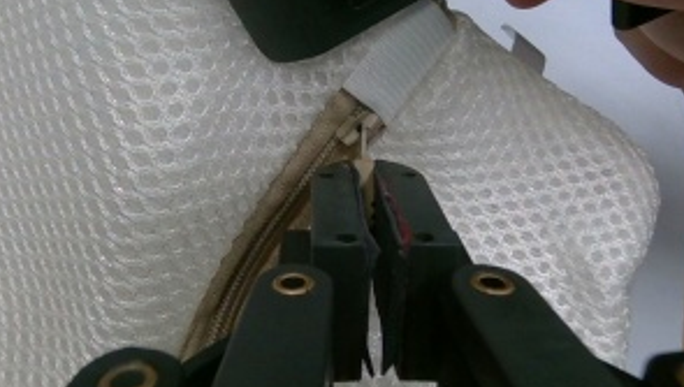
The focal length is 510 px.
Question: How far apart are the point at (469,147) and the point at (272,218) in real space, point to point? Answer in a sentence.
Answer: The distance of the point at (469,147) from the point at (272,218) is about 5.5 centimeters.

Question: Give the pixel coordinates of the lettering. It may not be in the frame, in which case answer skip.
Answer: skip

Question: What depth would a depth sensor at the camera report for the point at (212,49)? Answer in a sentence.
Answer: Along the camera's viewing axis, the point at (212,49) is 11.4 centimeters out.

